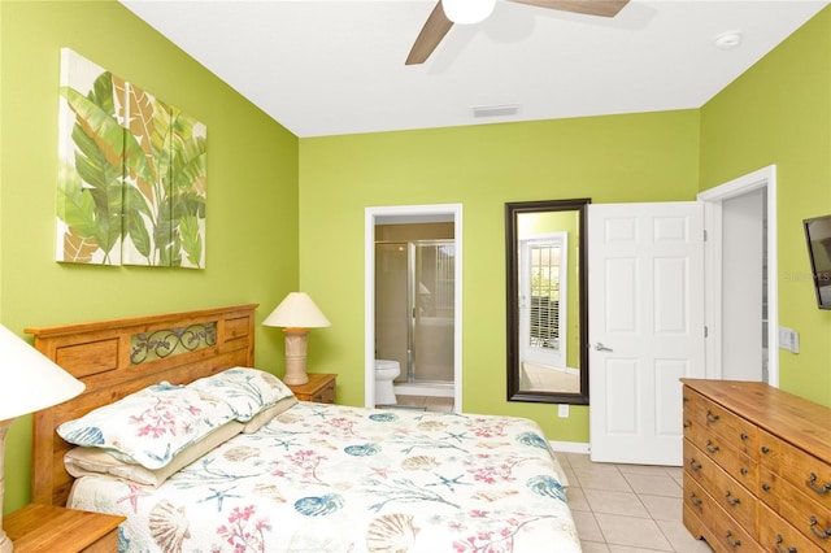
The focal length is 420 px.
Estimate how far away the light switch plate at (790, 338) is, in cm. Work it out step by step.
Endpoints: (789, 328), (789, 351)
Real size ≈ 12.7 cm
Apparent size = 351 - 328 = 23 px
Depth = focal length × real size / apparent size = 420 × 12.7 / 23 = 231.9 cm
